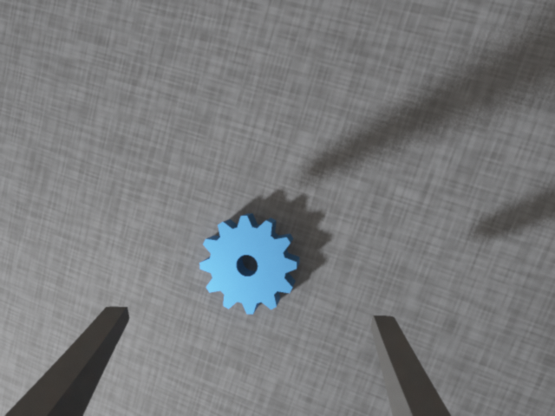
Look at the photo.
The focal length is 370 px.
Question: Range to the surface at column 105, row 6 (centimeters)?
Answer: approx. 16.6 centimeters

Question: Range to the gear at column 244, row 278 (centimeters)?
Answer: approx. 15.6 centimeters

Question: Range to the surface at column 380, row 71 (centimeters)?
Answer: approx. 14.7 centimeters

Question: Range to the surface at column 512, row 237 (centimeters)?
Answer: approx. 14.4 centimeters

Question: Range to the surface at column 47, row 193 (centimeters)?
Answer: approx. 18.1 centimeters

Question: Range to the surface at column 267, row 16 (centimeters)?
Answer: approx. 15.3 centimeters

